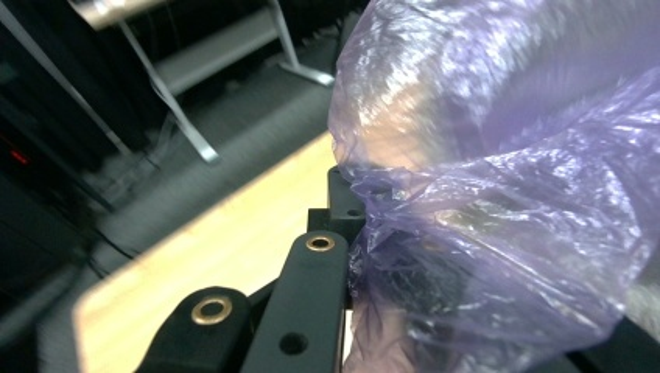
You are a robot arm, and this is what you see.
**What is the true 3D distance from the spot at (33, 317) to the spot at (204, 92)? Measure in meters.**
1.34 m

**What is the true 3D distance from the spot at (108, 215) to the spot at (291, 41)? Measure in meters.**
1.44 m

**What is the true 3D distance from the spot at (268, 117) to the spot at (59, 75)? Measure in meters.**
0.95 m

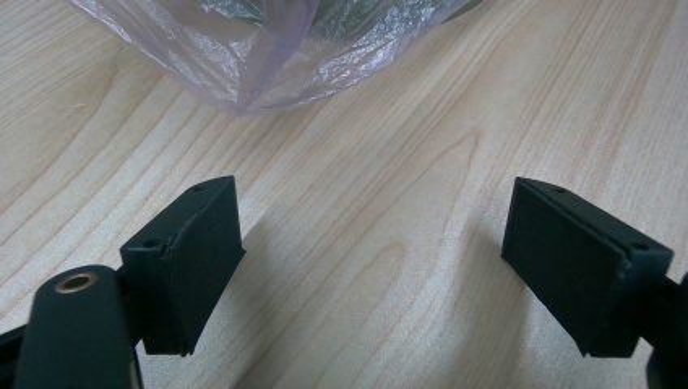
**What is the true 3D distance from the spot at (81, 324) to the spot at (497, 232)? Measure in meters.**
0.10 m

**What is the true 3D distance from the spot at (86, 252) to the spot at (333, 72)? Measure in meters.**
0.09 m

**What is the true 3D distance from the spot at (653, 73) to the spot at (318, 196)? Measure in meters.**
0.14 m

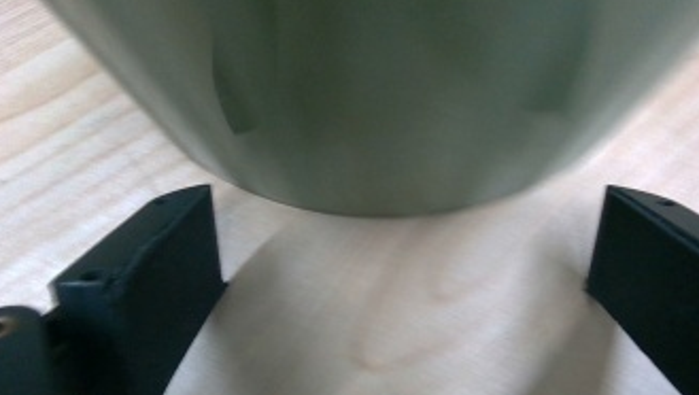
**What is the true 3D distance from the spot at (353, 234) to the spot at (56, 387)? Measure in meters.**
0.07 m

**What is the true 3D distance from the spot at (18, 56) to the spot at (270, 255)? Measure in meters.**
0.11 m

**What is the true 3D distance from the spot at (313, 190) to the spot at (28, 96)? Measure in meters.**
0.09 m

